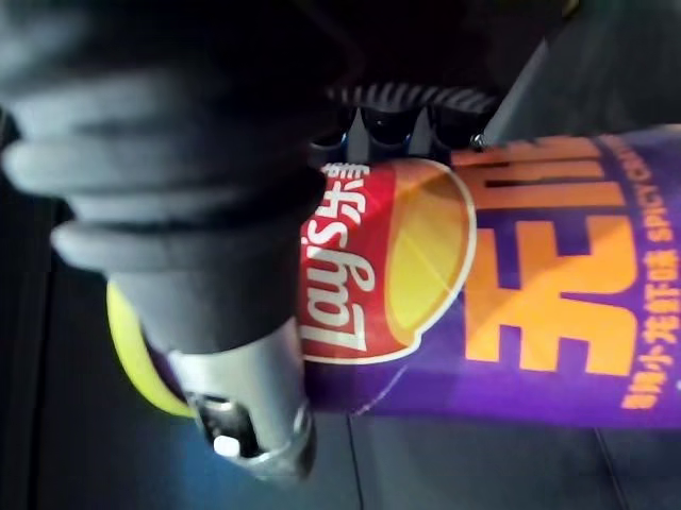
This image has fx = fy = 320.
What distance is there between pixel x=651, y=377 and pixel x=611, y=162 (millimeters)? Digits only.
51
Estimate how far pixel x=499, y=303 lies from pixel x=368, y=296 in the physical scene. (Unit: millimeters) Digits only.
30
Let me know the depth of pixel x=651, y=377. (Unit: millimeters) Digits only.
69
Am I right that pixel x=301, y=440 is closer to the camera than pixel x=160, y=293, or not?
No.
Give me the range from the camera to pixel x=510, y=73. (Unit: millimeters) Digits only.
74
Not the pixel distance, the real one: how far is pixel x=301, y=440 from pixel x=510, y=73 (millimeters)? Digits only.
100
